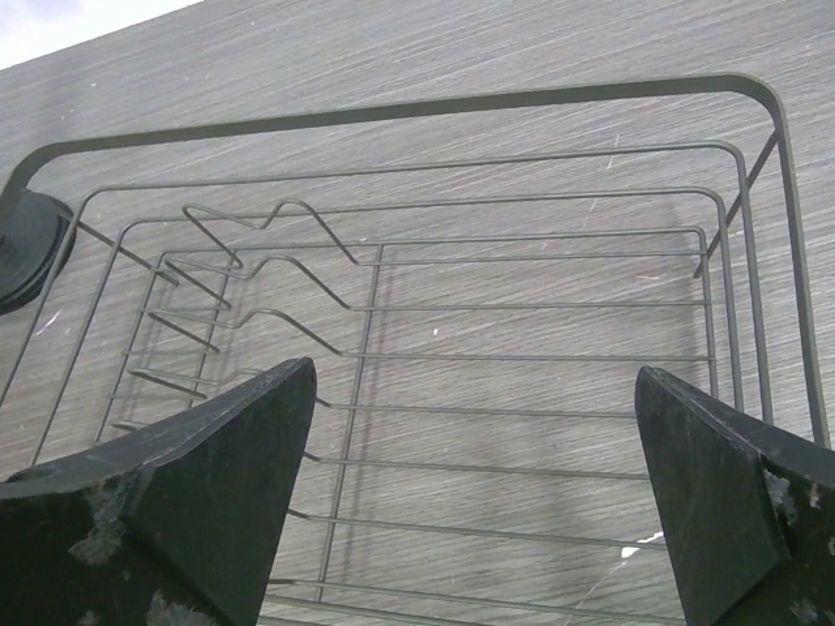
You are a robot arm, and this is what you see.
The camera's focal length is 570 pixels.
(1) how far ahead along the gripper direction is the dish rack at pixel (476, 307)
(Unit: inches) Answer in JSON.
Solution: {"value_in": 5.5}
